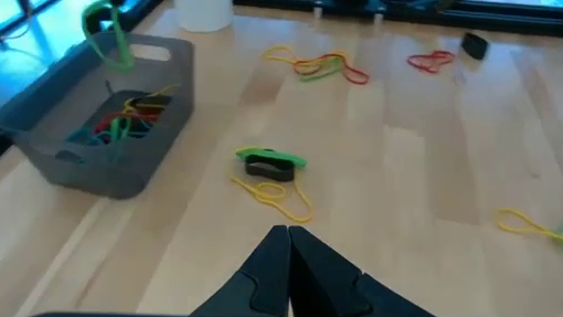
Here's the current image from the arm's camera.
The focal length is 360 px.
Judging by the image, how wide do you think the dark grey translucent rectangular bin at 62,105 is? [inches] About 8.6in, judging by the image.
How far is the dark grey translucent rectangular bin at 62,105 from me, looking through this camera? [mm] 414mm, roughly.
